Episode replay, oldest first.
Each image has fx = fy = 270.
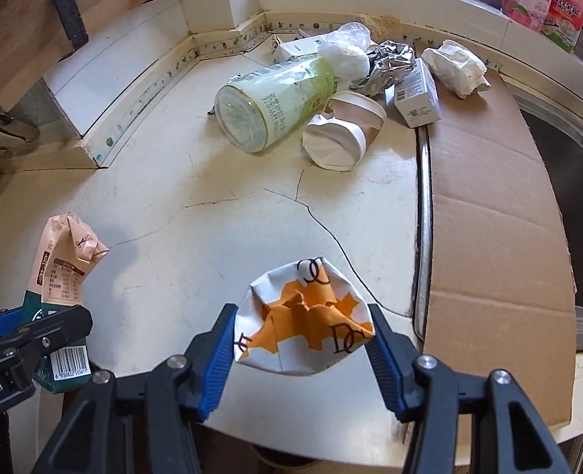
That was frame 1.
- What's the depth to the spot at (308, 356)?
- 10 cm.
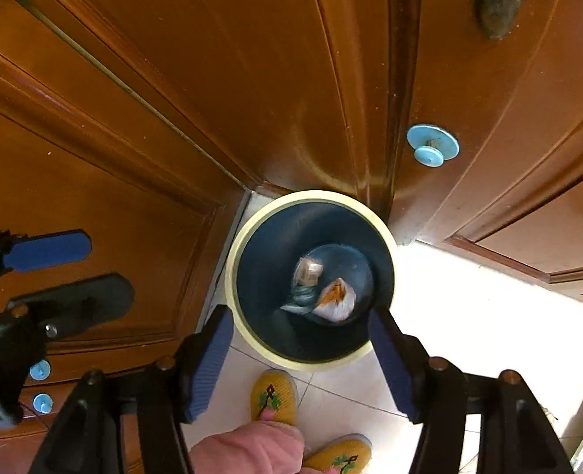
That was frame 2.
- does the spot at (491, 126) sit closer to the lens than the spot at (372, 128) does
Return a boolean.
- True
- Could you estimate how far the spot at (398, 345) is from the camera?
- 8 cm.
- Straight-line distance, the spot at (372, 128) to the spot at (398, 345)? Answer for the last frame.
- 15 cm.
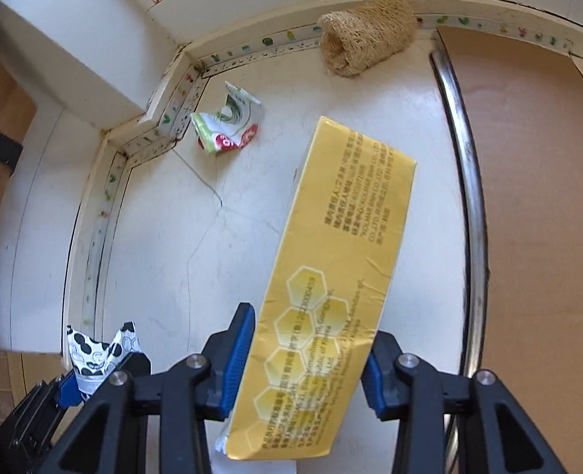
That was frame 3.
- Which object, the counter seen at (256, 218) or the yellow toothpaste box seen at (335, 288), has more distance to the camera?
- The counter.
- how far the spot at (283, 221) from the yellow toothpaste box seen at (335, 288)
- 10 cm.
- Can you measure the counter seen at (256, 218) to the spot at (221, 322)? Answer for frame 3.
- 8 cm.
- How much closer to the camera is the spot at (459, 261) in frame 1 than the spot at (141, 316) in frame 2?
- 24 cm.
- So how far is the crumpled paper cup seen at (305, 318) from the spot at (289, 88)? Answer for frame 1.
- 17 cm.
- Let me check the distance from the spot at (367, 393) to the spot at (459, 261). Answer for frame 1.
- 11 cm.
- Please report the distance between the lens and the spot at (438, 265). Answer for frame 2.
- 50 cm.
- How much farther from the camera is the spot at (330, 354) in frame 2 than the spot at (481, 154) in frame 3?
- 22 cm.
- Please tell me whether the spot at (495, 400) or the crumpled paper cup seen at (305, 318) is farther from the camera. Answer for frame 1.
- The crumpled paper cup seen at (305, 318).
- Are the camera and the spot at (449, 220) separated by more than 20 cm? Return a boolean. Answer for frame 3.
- False
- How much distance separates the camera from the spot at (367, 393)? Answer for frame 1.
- 14 cm.
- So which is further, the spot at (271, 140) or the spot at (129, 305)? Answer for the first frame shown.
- The spot at (271, 140).
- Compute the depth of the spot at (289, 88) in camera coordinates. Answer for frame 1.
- 19 cm.
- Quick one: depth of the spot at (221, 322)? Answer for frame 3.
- 18 cm.
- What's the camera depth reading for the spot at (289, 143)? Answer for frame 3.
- 19 cm.
